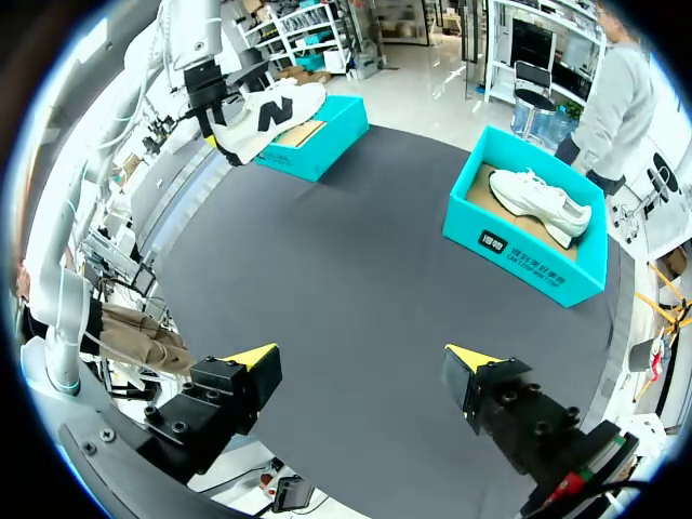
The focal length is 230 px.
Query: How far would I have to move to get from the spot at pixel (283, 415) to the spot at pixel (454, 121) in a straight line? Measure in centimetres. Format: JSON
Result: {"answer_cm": 245.6}
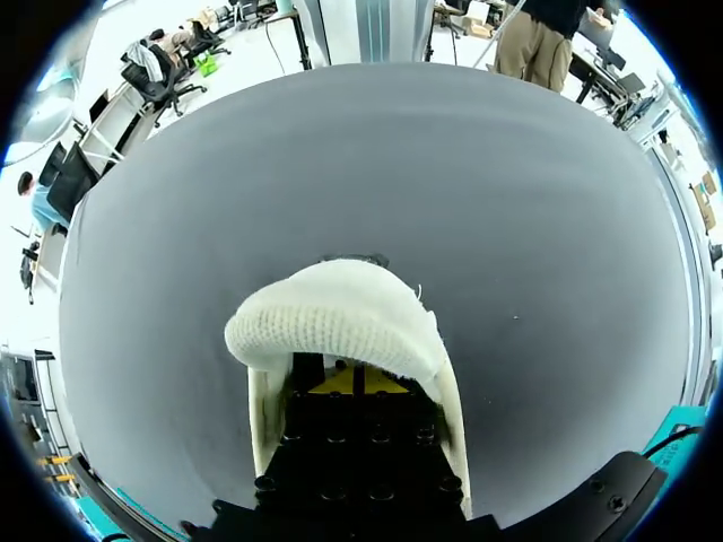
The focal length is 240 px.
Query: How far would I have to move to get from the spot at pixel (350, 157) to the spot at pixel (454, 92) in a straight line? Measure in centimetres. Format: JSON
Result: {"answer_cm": 17.3}
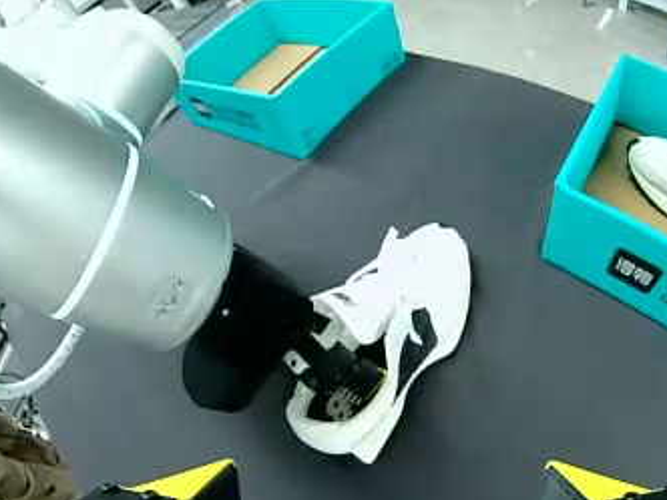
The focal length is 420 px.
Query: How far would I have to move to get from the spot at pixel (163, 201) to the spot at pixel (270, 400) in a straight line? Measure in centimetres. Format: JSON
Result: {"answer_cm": 36.1}
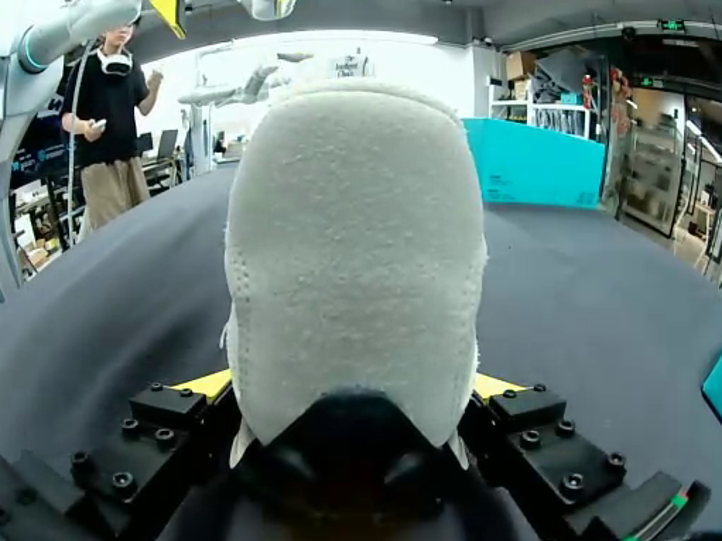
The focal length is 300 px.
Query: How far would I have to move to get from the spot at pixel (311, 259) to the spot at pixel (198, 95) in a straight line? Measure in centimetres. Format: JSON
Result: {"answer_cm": 211.5}
